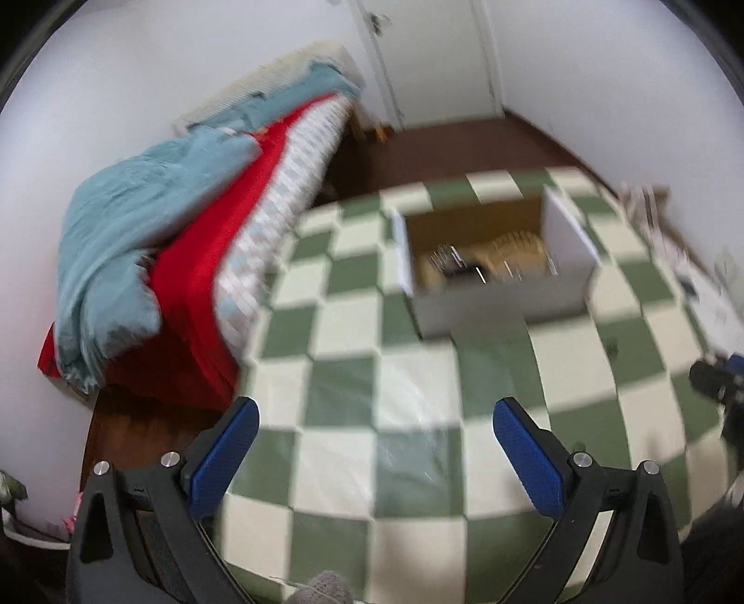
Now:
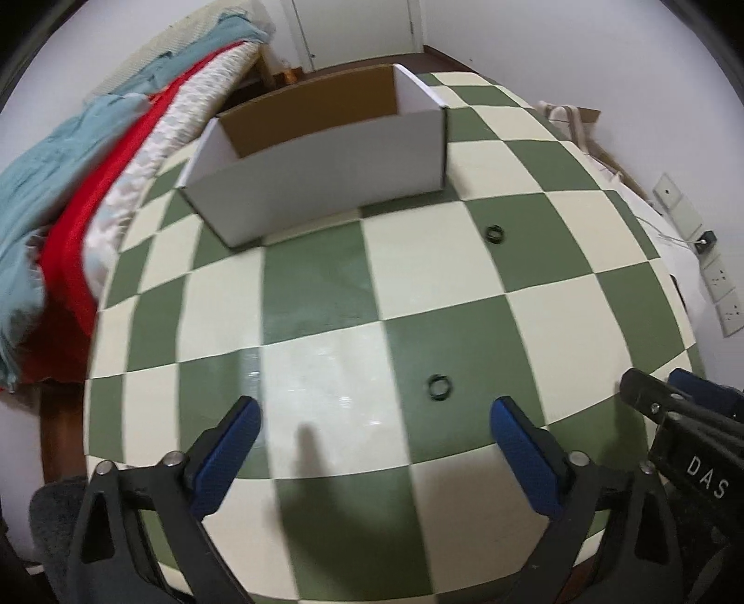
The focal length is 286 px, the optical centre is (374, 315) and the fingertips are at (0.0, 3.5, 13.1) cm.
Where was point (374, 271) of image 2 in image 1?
[541, 375]
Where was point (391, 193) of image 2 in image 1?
[548, 310]
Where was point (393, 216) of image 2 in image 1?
[550, 333]
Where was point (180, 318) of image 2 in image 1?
[374, 394]
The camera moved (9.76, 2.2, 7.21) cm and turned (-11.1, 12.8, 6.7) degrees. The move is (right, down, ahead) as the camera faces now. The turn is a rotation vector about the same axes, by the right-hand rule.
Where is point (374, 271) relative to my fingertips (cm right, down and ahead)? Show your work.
In image 1: (541, 375)
Lens distortion: too large to triangulate
Depth ≈ 17.4 cm
Right of the camera = (x − centre x) × depth ÷ focal length = (374 − 374) × 17.4 ÷ 286 = 0.0 cm
Down from the camera = (y − centre y) × depth ÷ focal length = (271 − 315) × 17.4 ÷ 286 = -2.7 cm
From the fingertips = (right, down, depth) − fingertips = (0.0, -2.7, 17.4) − (0.0, 3.5, 13.1) = (0.0, -6.2, 4.3) cm
Between the fingers? no
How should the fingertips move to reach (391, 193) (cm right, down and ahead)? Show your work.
In image 1: (548, 310)
Lens distortion: too large to triangulate
Depth ≈ 19.1 cm
Right of the camera ≈ 1.2 cm
Down from the camera ≈ -8.7 cm
From the fingertips = (right, down, depth) − fingertips = (1.2, -8.7, 19.1) − (0.0, 3.5, 13.1) = (1.2, -12.2, 6.0) cm
Between the fingers? no
